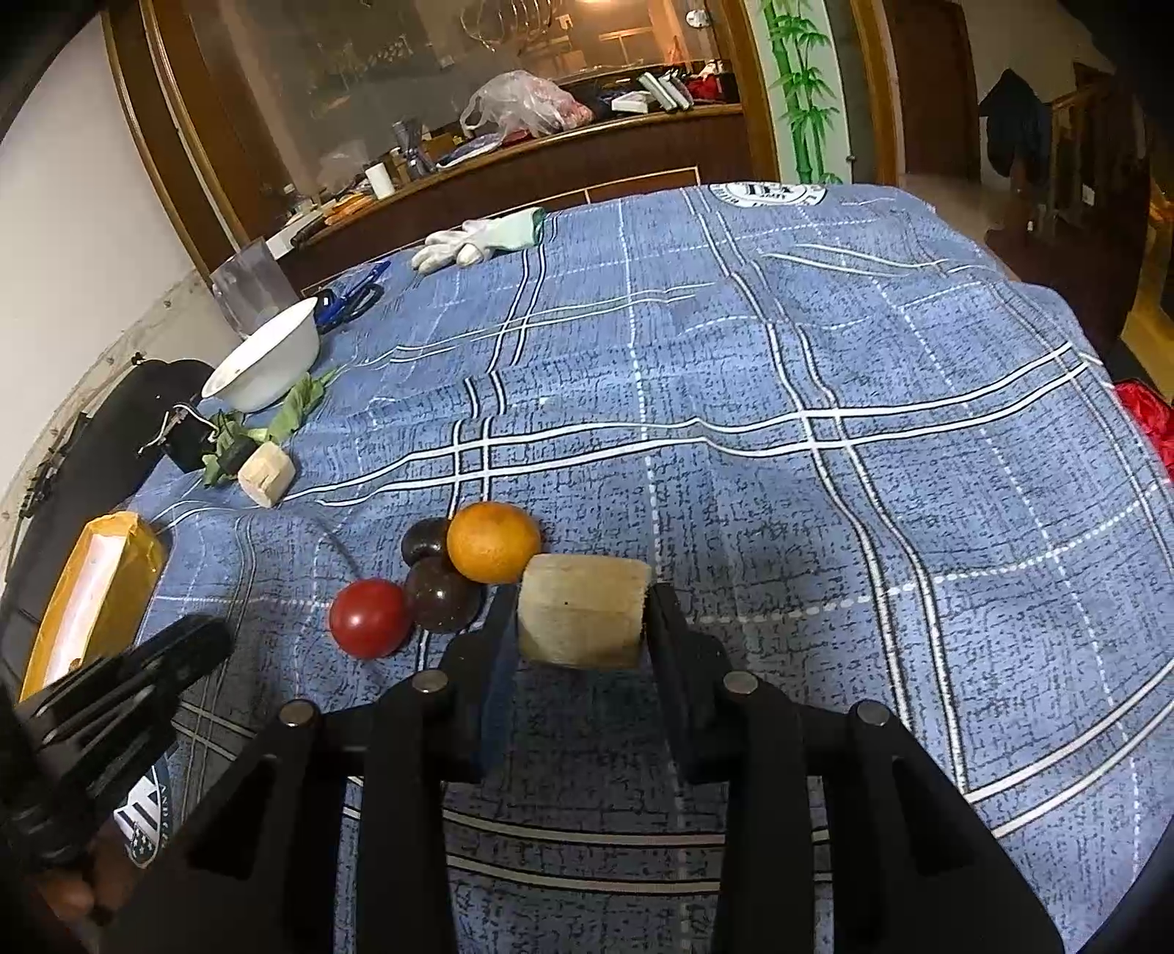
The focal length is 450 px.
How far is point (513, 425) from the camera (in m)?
0.21
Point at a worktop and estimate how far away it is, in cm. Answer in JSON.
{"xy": [808, 368], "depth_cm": 18.5}
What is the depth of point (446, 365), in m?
0.28
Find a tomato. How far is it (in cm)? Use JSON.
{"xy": [369, 618], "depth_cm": 13.9}
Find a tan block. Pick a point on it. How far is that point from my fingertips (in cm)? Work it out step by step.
Where the fingertips would meet: at (584, 608), depth ≈ 12.9 cm
Tan block: at (584, 610), depth ≈ 10.2 cm
Forward = object depth - fingertip depth = 10.2 - 12.9 = -2.7 cm
Right of the fingertips ≈ 0.0 cm
Down from the fingertips ≈ -0.7 cm
Straight-line distance = √(forward² + right² + down²) = √((-2.7)² + 0.0² + (-0.7)²) = 2.8 cm
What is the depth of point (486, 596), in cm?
15.5
